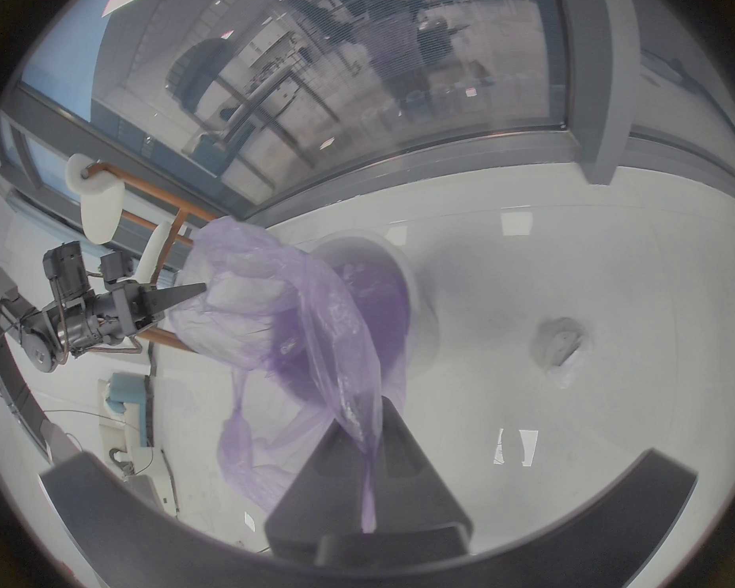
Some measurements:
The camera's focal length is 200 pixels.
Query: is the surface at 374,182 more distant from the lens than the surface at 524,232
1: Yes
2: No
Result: 1
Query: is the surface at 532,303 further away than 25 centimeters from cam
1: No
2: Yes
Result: 2
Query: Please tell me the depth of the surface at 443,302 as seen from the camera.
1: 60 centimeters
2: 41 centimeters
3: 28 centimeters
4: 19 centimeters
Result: 2
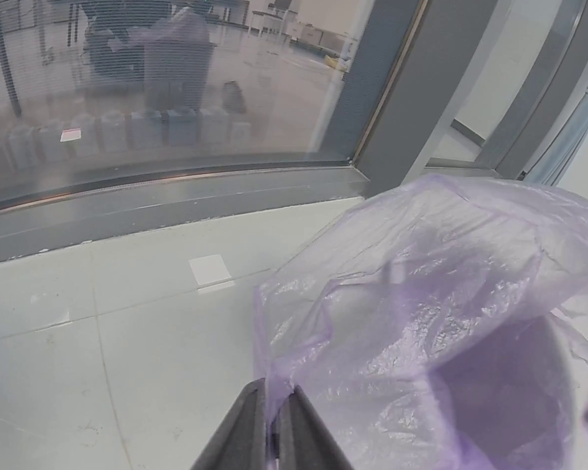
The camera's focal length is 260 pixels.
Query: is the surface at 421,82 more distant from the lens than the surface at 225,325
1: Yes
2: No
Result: 1
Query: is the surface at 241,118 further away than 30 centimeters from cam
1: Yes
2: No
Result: 1
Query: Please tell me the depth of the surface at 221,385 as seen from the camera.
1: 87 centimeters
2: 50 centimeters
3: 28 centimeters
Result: 3
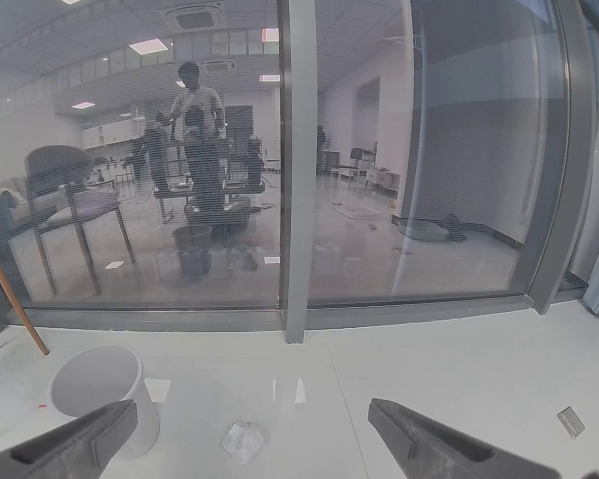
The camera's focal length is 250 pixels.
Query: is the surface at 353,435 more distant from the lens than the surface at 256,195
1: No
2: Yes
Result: 1
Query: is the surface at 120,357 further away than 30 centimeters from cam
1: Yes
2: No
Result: 1
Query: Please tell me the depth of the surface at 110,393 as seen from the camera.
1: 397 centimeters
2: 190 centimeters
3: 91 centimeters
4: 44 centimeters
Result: 4
